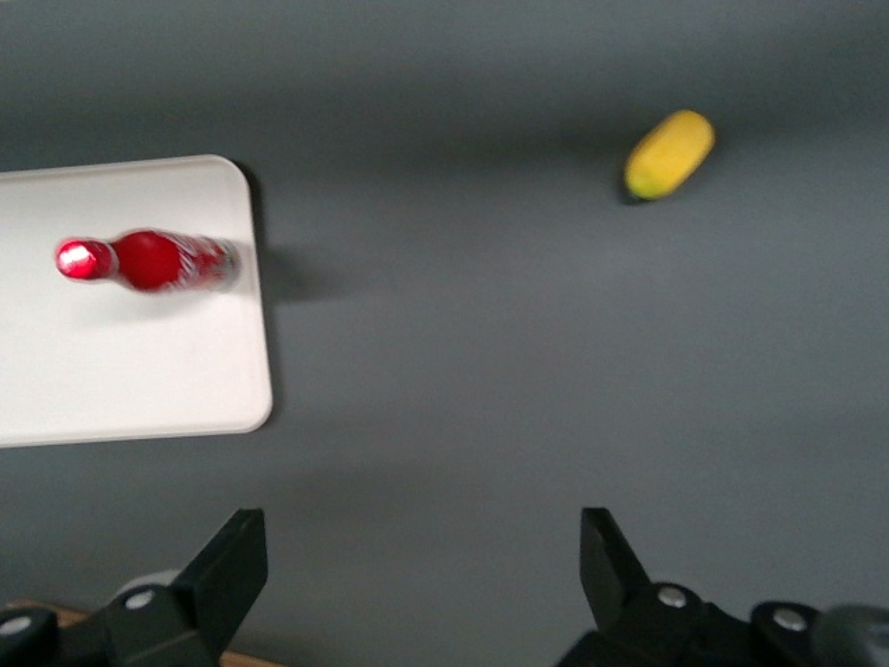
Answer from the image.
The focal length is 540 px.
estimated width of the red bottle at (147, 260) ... 4.6 cm
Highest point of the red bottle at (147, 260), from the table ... 18.3 cm
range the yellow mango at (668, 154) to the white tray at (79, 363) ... 59.5 cm
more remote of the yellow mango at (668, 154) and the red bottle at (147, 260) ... the yellow mango
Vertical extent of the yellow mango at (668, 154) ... 4.9 cm
